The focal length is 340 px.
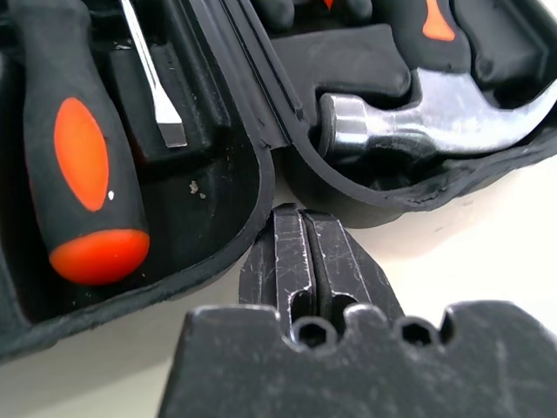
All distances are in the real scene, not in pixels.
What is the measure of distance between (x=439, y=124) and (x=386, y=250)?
47mm

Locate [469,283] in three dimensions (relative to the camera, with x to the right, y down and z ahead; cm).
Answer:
(6.9, 2.9, 12.3)

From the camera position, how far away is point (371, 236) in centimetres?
12.4

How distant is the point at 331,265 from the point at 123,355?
2.61 inches

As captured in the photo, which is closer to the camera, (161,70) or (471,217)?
(161,70)

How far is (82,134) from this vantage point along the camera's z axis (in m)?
0.089

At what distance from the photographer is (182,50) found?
0.365ft

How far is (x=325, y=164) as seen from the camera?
0.327 feet

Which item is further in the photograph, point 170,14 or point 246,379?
point 170,14

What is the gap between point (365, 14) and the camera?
0.136 metres

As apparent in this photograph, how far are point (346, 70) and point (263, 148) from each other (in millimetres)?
49

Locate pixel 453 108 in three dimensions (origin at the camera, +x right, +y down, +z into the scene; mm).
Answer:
(62, -34, 121)

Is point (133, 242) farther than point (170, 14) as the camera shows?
No

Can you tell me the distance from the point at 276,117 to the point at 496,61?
98mm

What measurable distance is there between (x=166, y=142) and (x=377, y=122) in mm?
66

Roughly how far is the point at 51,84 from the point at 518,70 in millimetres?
168

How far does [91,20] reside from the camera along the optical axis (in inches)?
4.56

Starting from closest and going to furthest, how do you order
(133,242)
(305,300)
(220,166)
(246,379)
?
(246,379)
(305,300)
(133,242)
(220,166)

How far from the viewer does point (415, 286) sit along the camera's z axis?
0.118 meters

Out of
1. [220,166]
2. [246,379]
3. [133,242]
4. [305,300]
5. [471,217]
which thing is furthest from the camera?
[471,217]

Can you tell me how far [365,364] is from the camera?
4.4 centimetres

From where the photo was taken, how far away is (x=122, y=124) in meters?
0.102

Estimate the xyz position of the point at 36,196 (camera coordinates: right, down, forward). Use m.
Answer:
(-0.060, -0.002, 0.084)
